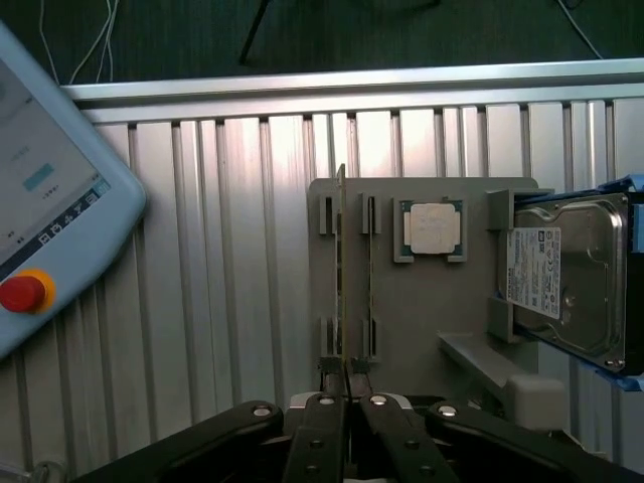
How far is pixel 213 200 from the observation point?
36.1 centimetres

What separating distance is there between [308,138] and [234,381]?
23.5 centimetres

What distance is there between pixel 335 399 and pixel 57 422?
376 millimetres

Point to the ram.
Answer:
(341, 273)

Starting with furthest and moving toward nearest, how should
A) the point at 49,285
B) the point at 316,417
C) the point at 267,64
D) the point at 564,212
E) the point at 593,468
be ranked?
the point at 267,64 > the point at 49,285 > the point at 564,212 > the point at 316,417 > the point at 593,468

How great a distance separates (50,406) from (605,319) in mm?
448

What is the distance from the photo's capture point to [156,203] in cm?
36.0

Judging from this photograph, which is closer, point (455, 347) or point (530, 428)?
point (530, 428)

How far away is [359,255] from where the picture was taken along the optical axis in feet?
1.168

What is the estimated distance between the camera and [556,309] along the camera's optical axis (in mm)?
264

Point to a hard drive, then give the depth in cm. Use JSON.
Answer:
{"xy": [569, 277], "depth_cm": 25.3}

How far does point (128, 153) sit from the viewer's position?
35.8 centimetres

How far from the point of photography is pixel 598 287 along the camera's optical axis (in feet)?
0.746

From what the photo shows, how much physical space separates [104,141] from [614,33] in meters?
1.498

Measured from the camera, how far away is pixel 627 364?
21.3 cm

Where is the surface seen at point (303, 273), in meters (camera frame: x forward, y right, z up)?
(0.362, -0.016, -0.024)

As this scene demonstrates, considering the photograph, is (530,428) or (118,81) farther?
(118,81)

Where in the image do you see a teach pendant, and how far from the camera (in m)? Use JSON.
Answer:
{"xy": [50, 190], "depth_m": 0.328}

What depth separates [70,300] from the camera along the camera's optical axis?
33.0 centimetres

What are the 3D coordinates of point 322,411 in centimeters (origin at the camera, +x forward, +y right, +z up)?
(10.1, 0.0, -4.2)
